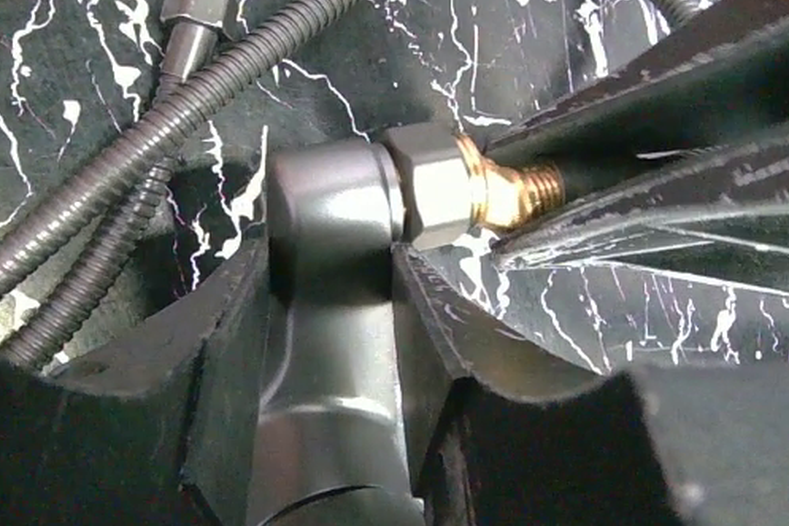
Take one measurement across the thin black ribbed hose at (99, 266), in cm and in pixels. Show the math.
True size ≈ 1.3 cm
Edge pixels: (81, 252), (115, 279)
Size in pixels = sqrt((115 - 81)^2 + (279 - 252)^2) = 43 px
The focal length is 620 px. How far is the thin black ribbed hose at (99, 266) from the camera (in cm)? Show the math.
Distance = focal length * true size / size in pixels = 620 * 1.3 / 43 = 18.7 cm
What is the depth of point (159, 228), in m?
0.208
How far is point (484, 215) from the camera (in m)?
0.150
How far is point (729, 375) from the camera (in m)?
0.034
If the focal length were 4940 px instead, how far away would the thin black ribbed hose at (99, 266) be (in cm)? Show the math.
Distance = focal length * true size / size in pixels = 4940 * 1.3 / 43 = 149.3 cm
